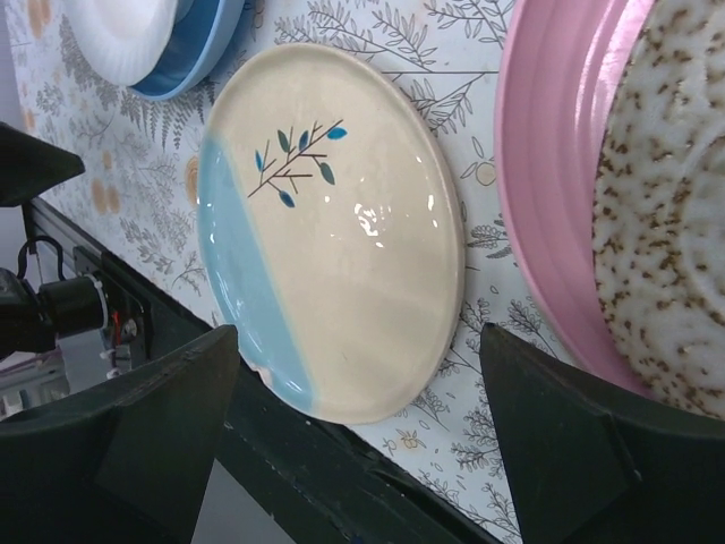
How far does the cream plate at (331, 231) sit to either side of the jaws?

0.016 m left

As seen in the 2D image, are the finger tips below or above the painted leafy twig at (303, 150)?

below

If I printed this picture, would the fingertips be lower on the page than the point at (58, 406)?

no

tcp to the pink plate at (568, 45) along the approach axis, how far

0.056 m

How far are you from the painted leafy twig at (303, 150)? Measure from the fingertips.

0.127 m

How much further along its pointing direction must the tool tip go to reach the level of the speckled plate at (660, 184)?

0.020 m

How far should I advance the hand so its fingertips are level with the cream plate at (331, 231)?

0.089 m

